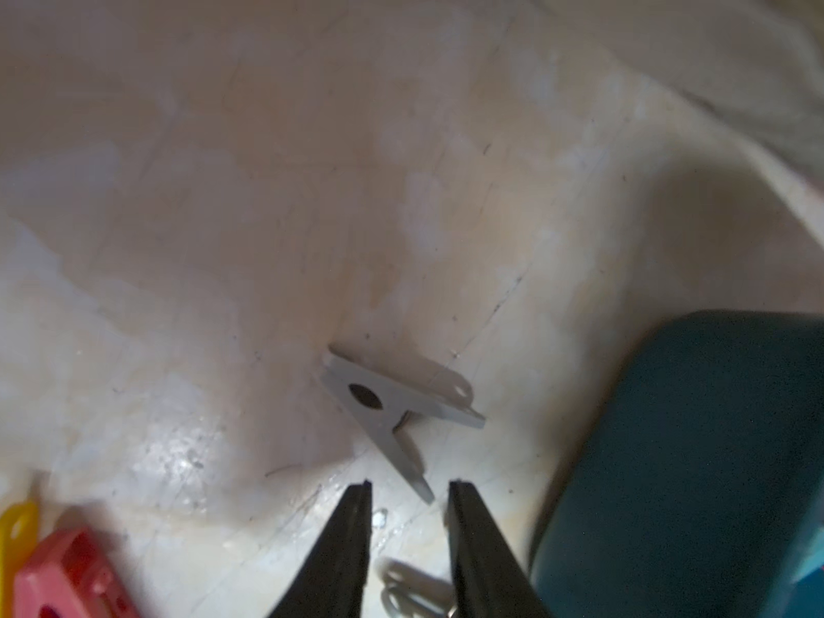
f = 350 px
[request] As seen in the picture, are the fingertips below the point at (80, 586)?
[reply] No.
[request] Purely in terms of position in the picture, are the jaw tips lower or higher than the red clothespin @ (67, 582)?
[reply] In the picture, the jaw tips appear higher than the red clothespin @ (67, 582).
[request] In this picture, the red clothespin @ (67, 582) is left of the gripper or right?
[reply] Left, as far as I can tell.
